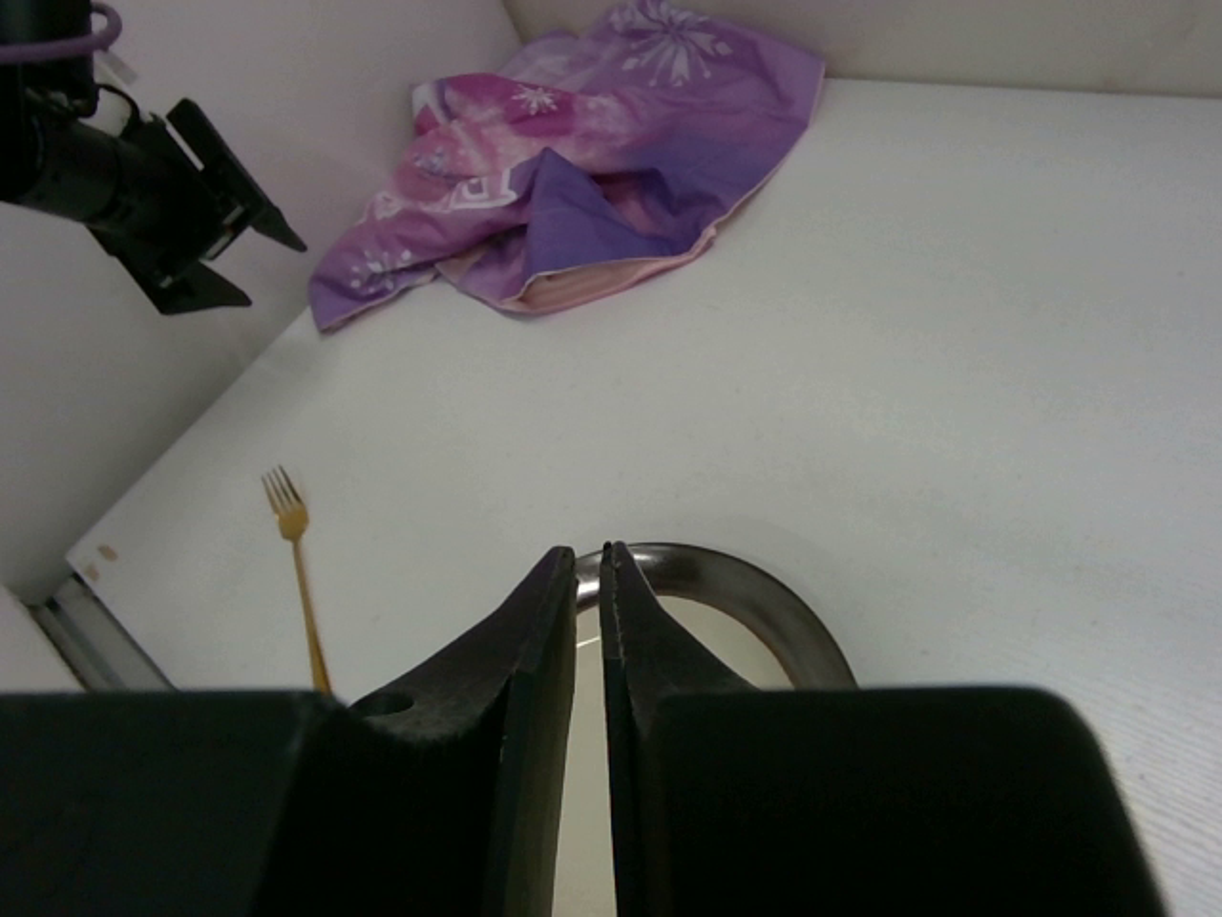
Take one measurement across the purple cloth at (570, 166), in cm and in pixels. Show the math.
Physical size ≈ 47.7 cm
Opposite edges: (318, 268), (821, 66)
Size in pixels = √((821 − 318)² + (268 − 66)²) = 542 px
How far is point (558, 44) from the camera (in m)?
0.793
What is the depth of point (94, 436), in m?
0.640
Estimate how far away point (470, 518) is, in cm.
50.3
